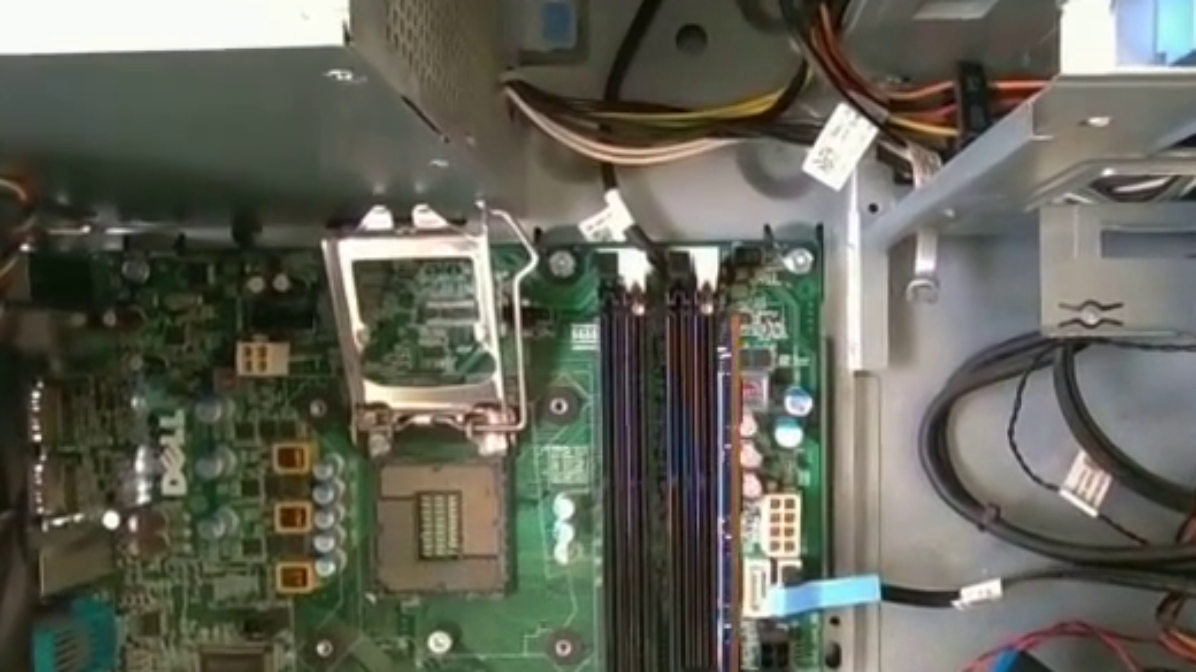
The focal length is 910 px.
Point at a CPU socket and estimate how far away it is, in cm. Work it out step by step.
Location: (426, 523)
Edges: (378, 527), (507, 527)
Span in the image = 507 - 378 = 129 px
Physical span ≈ 4.0 cm
Depth = focal length * physical span / span in the image = 910 * 4.0 / 129 = 28.2 cm
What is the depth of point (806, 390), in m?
0.279
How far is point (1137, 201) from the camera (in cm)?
23.4
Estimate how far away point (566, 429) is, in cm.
28.0
